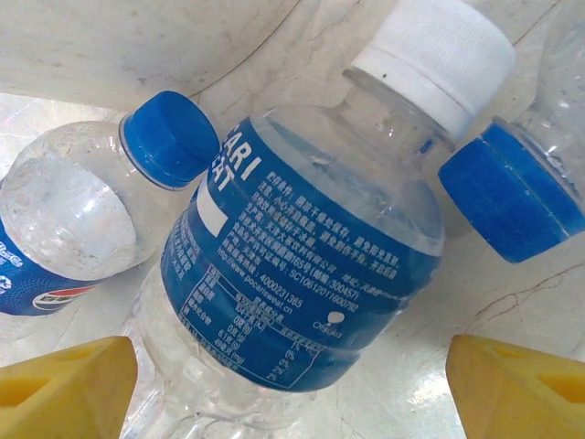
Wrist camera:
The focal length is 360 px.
Question: Shove the small bottle located at (x=92, y=200) toward the blue-labelled bottle located at (x=307, y=237): does it go left or right in this picture?
Answer: right

Question: From the camera's view, which of right or left makes the statement 'the blue-labelled bottle located at (x=307, y=237) lies to the ___ of the small bottle located at (x=92, y=200)' true?
Answer: right

Question: Suppose you list the objects from nearest to farthest relative to the camera. Is the small bottle located at (x=92, y=200) listed earlier than the blue-labelled bottle located at (x=307, y=237)?
Answer: no

